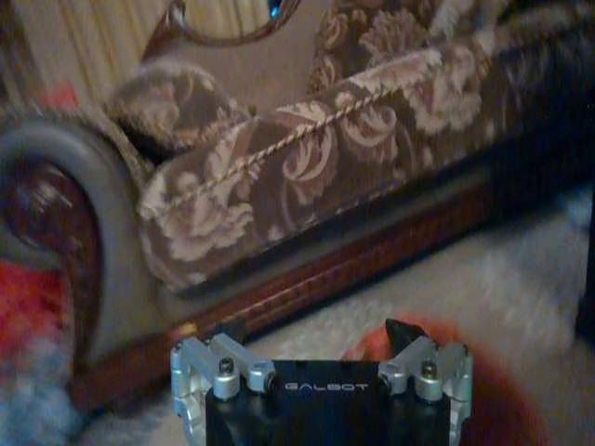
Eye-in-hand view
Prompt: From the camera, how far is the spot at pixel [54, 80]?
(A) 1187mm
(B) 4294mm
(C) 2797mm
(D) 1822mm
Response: D

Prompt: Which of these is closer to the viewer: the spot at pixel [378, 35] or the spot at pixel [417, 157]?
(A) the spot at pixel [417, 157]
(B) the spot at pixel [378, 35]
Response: A

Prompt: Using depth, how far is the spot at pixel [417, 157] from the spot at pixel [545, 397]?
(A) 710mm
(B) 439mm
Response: B

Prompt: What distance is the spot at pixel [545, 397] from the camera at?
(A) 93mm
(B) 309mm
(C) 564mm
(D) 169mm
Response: C

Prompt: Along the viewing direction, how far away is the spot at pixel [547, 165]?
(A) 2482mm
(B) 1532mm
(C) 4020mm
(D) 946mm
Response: D

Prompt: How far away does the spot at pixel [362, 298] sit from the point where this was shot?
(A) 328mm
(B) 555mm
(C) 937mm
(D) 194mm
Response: C

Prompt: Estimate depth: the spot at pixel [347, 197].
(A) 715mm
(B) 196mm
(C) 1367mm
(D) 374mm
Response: A

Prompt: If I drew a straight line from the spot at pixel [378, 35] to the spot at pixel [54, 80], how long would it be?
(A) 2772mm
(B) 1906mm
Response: B

